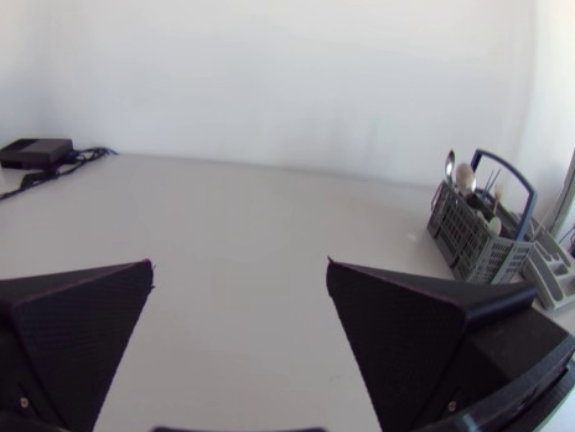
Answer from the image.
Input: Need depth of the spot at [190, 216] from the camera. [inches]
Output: ~19.5 in
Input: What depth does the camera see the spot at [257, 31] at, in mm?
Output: ~562 mm
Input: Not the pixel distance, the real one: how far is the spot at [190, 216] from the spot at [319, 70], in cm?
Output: ~46.5 cm
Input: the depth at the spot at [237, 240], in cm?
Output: ~46.7 cm
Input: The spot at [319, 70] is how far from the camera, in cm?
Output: ~62.7 cm
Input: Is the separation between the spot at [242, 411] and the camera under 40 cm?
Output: yes
